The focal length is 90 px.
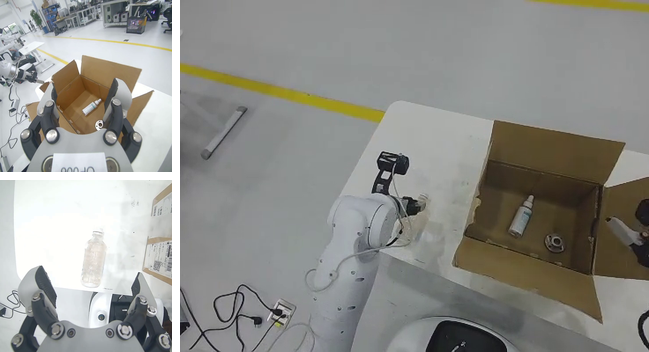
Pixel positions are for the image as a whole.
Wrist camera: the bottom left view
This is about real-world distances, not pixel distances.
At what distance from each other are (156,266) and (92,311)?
1.311 feet

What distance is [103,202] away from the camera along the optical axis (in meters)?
0.29

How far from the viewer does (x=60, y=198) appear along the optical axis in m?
0.30

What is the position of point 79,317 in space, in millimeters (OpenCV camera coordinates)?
(-83, 623, 1076)

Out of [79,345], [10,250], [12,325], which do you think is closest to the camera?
[79,345]

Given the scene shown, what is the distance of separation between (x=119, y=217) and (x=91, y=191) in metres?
0.12

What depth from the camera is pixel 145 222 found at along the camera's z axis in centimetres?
28.1

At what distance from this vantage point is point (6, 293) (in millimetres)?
1126

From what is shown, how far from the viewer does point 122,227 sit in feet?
0.96

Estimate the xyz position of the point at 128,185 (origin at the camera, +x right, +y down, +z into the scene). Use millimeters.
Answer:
(133, -250, 268)

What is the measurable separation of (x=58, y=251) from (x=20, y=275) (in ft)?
0.63

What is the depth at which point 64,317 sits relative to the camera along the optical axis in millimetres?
1094

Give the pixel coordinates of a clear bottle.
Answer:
(93, 261)

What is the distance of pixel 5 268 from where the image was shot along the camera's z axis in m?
1.07

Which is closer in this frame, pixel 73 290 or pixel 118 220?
pixel 118 220

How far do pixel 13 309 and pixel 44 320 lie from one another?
151.0cm

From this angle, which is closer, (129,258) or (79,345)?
(79,345)

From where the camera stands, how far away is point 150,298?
3.35 inches
